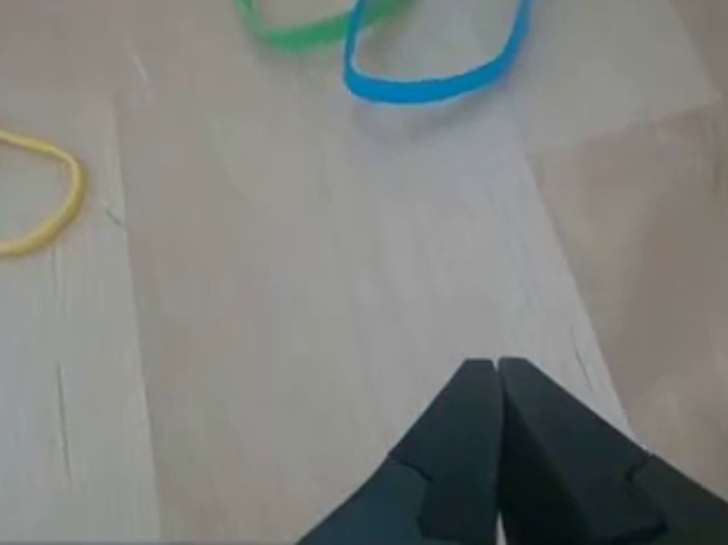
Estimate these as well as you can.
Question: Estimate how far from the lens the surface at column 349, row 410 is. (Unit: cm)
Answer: The surface at column 349, row 410 sits about 15.3 cm away.

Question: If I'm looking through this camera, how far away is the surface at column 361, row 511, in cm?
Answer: I'd estimate 6.4 cm.

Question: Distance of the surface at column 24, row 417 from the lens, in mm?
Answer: I'd say 164 mm.

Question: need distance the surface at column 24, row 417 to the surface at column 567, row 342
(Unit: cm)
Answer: My estimate is 11.4 cm.

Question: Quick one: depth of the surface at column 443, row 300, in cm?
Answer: It's 16.1 cm away.

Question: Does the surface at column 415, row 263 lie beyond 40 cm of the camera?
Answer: no

